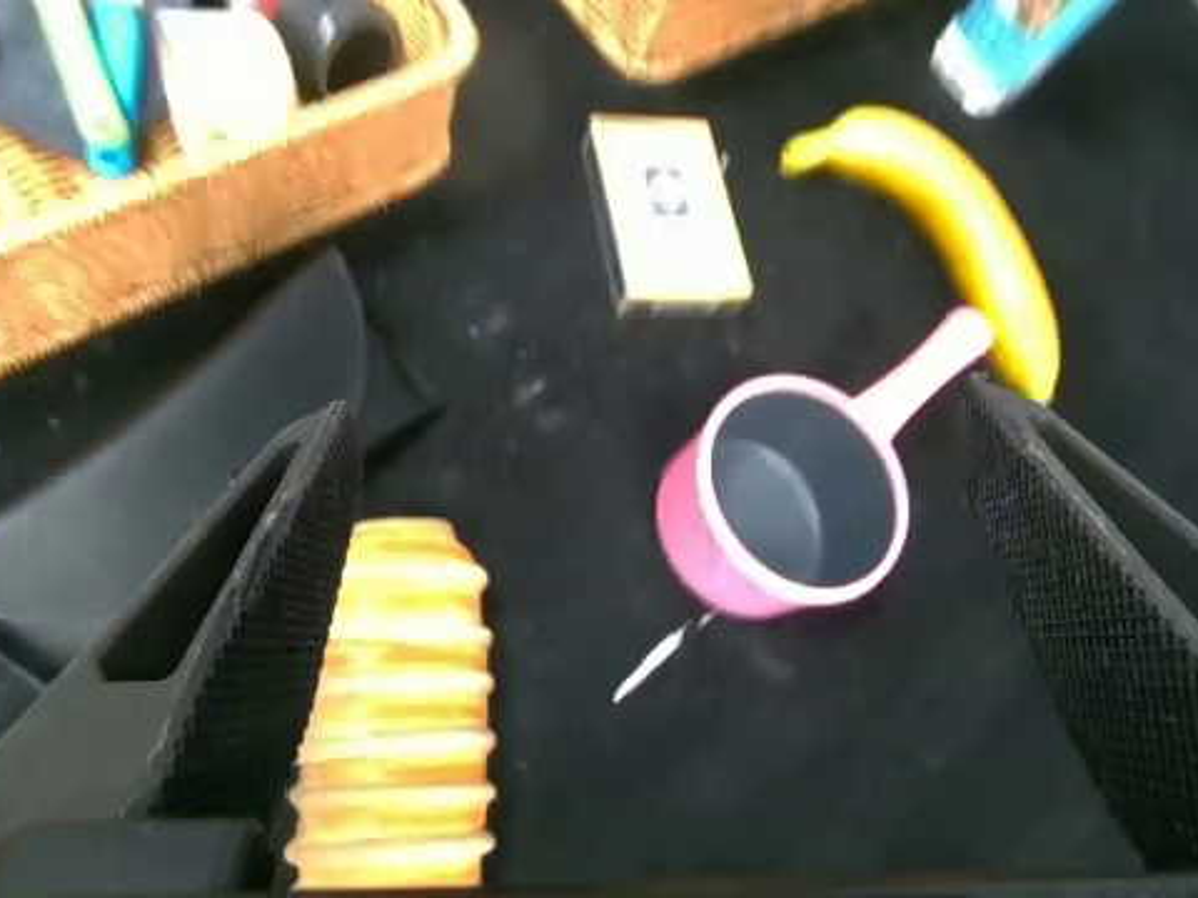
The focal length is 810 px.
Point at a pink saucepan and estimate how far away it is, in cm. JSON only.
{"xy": [782, 497], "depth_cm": 35.3}
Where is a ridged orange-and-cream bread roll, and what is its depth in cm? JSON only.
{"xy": [393, 794], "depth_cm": 23.5}
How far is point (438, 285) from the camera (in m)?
0.342
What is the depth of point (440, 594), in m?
0.268
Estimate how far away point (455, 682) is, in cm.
25.7
